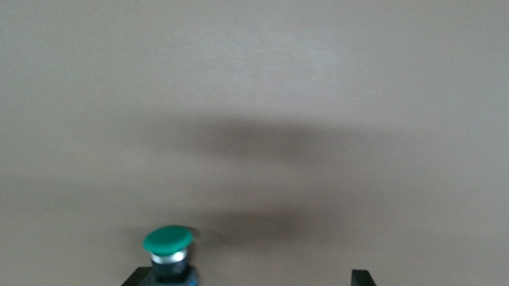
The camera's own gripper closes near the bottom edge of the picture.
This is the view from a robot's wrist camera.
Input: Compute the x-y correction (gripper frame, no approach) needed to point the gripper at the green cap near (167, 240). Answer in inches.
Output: 3.1 in left, 0.8 in down
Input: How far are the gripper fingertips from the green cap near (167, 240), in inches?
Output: approximately 5.2 in
